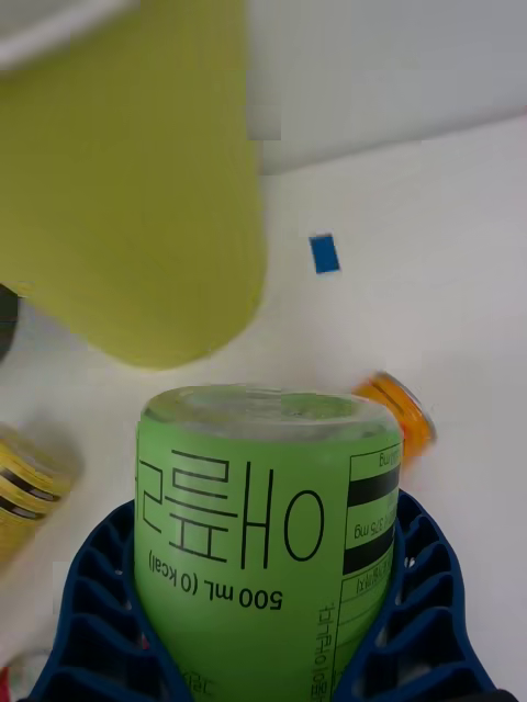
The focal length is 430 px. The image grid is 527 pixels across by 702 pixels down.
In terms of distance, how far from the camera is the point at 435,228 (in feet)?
1.121

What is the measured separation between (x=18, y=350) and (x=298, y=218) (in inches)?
10.08

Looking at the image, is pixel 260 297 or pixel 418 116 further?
pixel 418 116

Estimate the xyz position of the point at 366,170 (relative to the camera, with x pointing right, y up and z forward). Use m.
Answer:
(0.092, 0.161, 0.379)

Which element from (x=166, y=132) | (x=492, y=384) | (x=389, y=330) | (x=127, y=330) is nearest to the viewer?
(x=166, y=132)

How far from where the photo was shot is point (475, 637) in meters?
0.225

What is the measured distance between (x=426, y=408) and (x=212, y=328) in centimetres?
15.2

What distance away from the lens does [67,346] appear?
34.3 cm

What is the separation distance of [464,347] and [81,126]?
0.863 feet

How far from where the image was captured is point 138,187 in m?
0.157

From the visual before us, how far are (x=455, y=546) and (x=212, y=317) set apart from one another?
200 millimetres

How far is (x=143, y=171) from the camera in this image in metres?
0.154

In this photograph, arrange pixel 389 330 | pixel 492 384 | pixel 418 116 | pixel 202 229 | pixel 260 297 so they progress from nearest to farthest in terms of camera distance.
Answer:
pixel 202 229 < pixel 492 384 < pixel 389 330 < pixel 260 297 < pixel 418 116

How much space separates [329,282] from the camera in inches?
13.14

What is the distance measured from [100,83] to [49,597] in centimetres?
28.2

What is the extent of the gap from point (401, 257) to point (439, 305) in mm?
50

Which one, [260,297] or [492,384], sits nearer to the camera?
[492,384]

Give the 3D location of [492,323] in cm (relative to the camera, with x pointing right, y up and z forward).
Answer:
(16.1, 2.0, 30.0)

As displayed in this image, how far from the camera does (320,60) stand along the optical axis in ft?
1.029

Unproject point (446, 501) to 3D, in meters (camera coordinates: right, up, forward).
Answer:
(0.110, -0.089, 0.255)

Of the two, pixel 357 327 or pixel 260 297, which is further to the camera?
pixel 260 297

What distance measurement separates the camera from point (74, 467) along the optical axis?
0.298 meters

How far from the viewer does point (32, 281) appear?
0.196 meters
